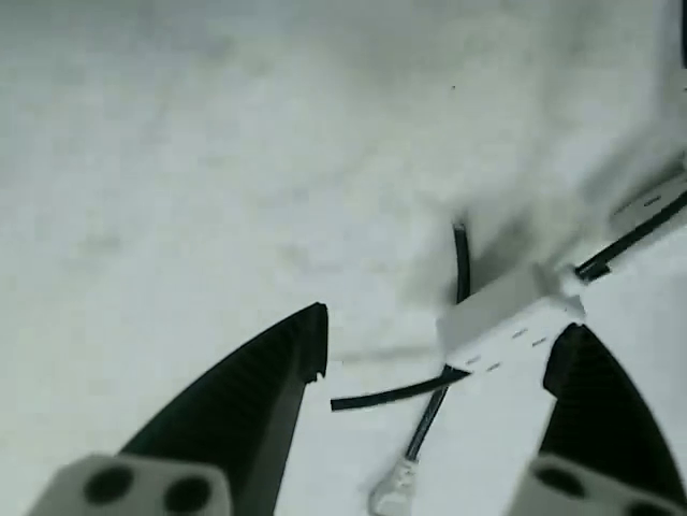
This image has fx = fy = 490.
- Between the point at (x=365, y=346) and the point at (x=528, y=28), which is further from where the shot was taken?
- the point at (x=365, y=346)
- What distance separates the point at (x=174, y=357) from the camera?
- ~21.3 cm
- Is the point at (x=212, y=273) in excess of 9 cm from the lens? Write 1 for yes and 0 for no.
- 1
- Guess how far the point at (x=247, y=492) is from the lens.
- ~7.8 cm
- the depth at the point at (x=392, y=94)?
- ~17.5 cm
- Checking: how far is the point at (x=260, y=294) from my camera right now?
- ~20.5 cm
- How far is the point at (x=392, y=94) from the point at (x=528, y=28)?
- ~5.2 cm
